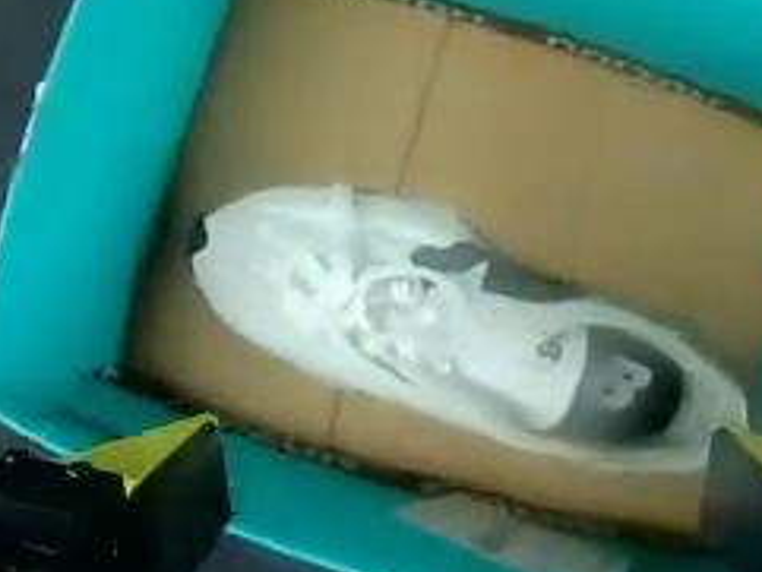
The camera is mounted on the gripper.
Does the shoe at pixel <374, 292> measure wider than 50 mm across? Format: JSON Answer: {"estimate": true}
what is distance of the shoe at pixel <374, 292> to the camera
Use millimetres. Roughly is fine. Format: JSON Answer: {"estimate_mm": 299}
